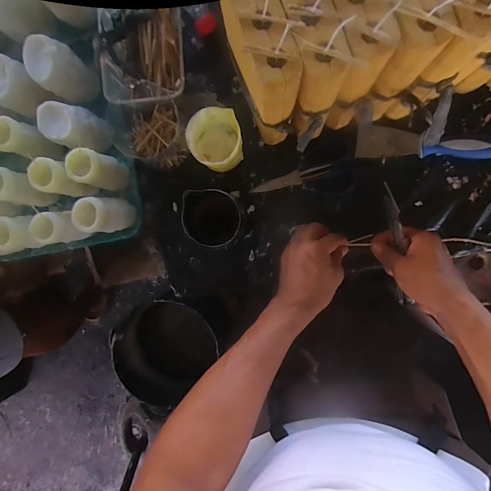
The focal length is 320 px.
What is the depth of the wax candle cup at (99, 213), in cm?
52.8
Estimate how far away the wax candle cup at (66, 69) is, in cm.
51.6
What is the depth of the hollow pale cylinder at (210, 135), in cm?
47.5
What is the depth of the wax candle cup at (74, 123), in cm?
53.8
